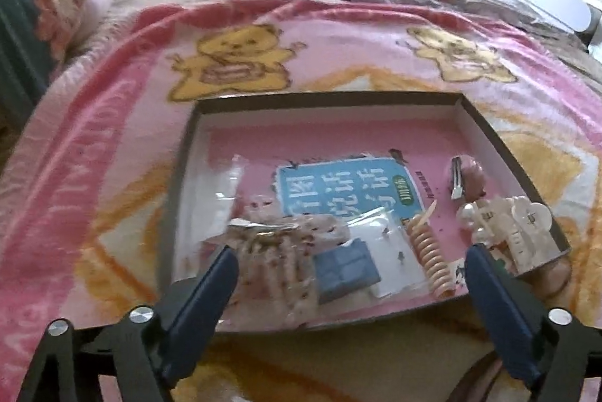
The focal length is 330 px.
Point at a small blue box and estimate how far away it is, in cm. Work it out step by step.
Location: (346, 268)
Edge pixels: (333, 248), (351, 293)
Apparent span = sqrt((351 - 333)**2 + (293 - 248)**2) = 48 px
Physical span ~ 3.1 cm
Distance from the camera = focal length * physical span / apparent span = 330 * 3.1 / 48 = 21.3 cm
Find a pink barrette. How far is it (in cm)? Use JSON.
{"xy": [465, 175], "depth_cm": 27.5}
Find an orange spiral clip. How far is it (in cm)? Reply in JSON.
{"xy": [432, 256], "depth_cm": 22.7}
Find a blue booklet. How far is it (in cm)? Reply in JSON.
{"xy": [345, 187], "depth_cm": 28.4}
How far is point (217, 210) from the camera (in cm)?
25.3
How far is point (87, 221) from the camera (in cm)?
22.4
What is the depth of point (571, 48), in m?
0.76
